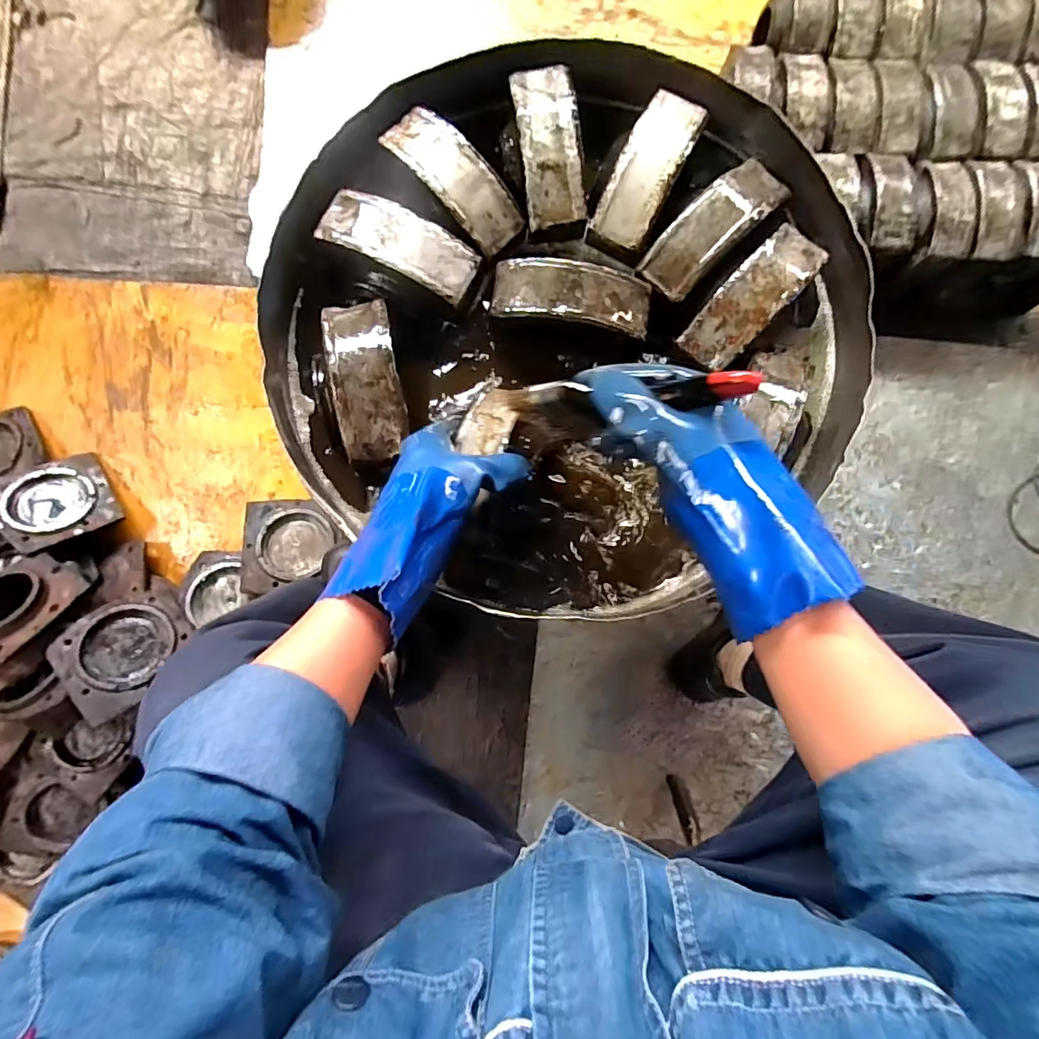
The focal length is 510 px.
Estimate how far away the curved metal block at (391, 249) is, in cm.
51.8
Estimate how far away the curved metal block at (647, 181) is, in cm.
53.2
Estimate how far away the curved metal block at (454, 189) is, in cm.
53.4
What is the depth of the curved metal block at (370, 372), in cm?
49.8
